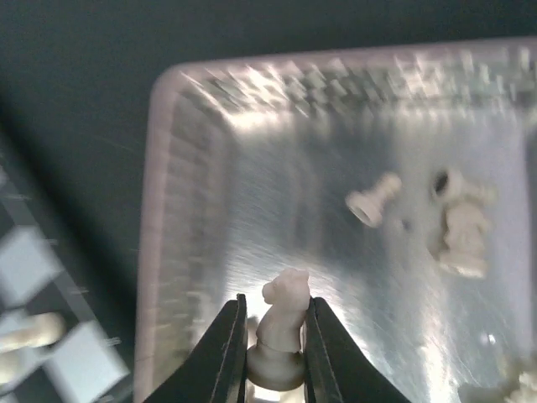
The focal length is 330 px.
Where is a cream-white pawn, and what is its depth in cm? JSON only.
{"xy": [366, 205], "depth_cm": 14.4}
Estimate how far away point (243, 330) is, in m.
0.082
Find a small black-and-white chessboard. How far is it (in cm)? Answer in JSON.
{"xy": [79, 369], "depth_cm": 16.3}
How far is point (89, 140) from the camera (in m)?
0.189
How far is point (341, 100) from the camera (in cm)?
15.2
